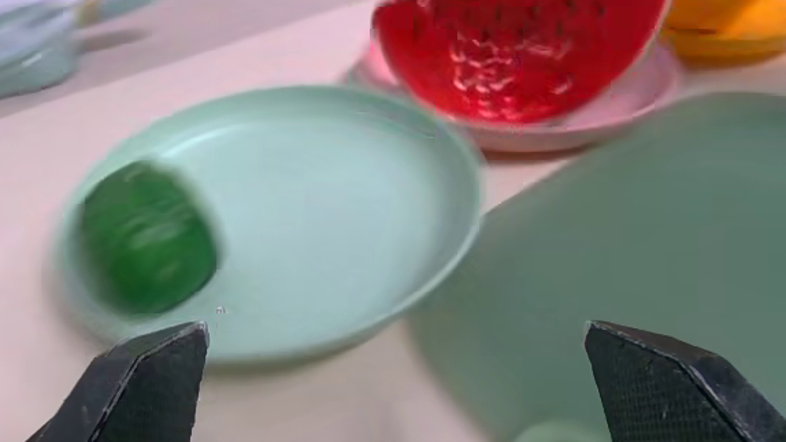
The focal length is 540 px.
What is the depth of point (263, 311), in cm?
22.1
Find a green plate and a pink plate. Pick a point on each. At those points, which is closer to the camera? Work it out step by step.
Green plate: at (343, 196), depth ~ 27.5 cm
Pink plate: at (651, 85), depth ~ 32.0 cm
Depths: 27.5 < 32.0
Answer: green plate
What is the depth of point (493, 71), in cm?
30.4
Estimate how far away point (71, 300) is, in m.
0.218
